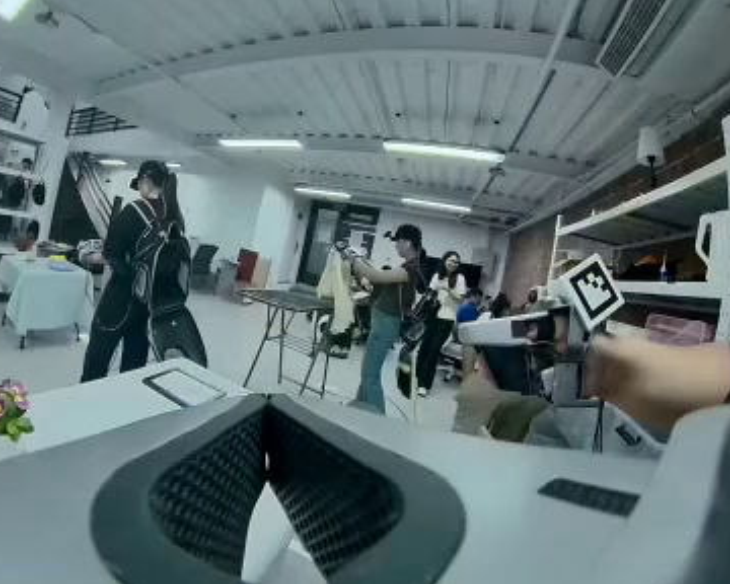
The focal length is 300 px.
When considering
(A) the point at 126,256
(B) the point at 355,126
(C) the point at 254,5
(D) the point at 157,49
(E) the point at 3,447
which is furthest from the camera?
(B) the point at 355,126

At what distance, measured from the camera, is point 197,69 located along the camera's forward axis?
6.719 feet

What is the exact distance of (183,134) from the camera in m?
3.898

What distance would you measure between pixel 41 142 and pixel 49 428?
3.749 meters

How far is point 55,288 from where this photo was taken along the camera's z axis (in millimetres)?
1571

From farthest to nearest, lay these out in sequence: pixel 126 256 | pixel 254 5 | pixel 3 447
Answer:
pixel 254 5 > pixel 126 256 > pixel 3 447

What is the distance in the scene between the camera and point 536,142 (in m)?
3.258

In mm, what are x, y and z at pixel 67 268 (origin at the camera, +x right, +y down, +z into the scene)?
(-2361, -105, 1721)

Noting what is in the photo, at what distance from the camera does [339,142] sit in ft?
12.831

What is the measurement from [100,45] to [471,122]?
3992 mm

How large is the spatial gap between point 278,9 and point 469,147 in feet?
7.234

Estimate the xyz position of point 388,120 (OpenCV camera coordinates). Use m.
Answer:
(0.364, -1.948, 3.313)

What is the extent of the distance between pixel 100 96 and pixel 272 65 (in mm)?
2566

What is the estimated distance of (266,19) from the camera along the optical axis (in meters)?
1.641

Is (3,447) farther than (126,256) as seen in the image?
No

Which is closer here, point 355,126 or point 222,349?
point 222,349

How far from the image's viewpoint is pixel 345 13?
1.599m

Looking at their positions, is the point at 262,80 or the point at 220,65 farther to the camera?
the point at 262,80

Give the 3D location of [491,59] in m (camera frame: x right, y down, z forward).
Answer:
(0.928, -1.429, 1.711)

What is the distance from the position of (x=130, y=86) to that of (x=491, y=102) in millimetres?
3805

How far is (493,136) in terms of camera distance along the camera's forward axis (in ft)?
10.839

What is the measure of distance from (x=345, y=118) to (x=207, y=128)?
2344 millimetres

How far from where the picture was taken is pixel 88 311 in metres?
1.926
